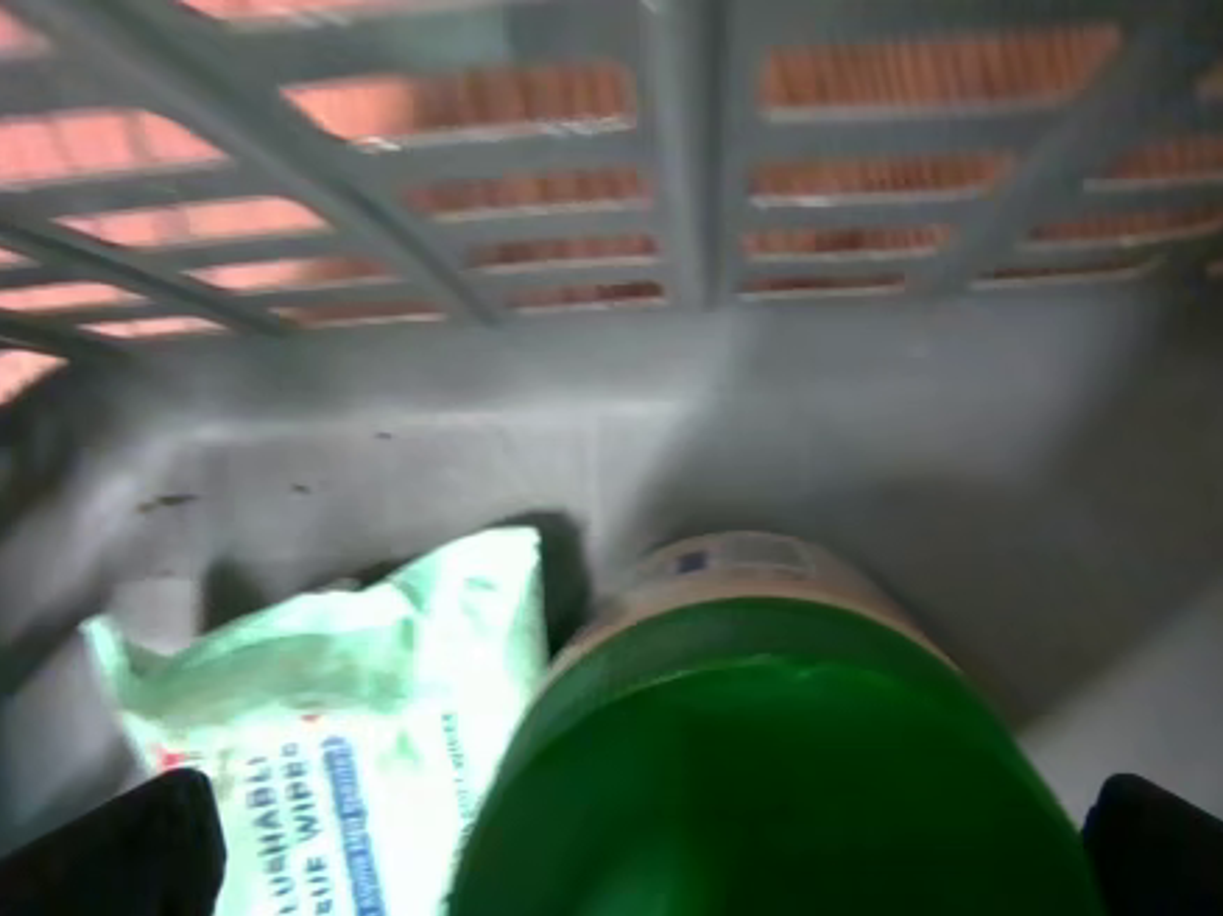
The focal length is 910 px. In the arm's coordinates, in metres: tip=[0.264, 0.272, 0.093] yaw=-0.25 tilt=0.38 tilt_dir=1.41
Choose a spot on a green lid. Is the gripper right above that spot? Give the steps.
Green lid: at (777, 833)
Where the gripper would land: (634, 825)
Error right in the image ≈ 0.013 m
Error up in the image ≈ 0.009 m
Image right, in the arm's axes = (cos(yaw), sin(yaw)) = (cos(-0.25), sin(-0.25)) = (0.969, -0.247)
Image up, in the arm's axes = (-sin(yaw), cos(yaw)) = (0.247, 0.969)
Move = error right × image right + error up × image up = 0.013 × (0.969, -0.247) + 0.009 × (0.247, 0.969) = (0.015, 0.006) m
Goal = tip + move = (0.264, 0.272) + (0.015, 0.006) = (0.279, 0.278) m
Distance to move = √(0.015² + 0.006²) = 0.016 m
Lined up (within 0.02 m)? 0.016 < 0.02, so yes
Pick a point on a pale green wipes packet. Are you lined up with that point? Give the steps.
Pale green wipes packet: at (342, 702)
Where the gripper would land: (634, 825)
Error right in the image ≈ -0.049 m
Error up in the image ≈ -0.002 m
Image right, in the arm's axes = (cos(yaw), sin(yaw)) = (cos(-0.25), sin(-0.25)) = (0.969, -0.247)
Image up, in the arm's axes = (-sin(yaw), cos(yaw)) = (0.247, 0.969)
Move = error right × image right + error up × image up = -0.049 × (0.969, -0.247) + (-0.002) × (0.247, 0.969) = (-0.048, 0.010) m
Goal = tip + move = (0.264, 0.272) + (-0.048, 0.010) = (0.216, 0.282) m
Distance to move = √((-0.048)² + 0.010²) = 0.049 m
Lined up (within 0.02 m)? 0.049 ≥ 0.02, so no
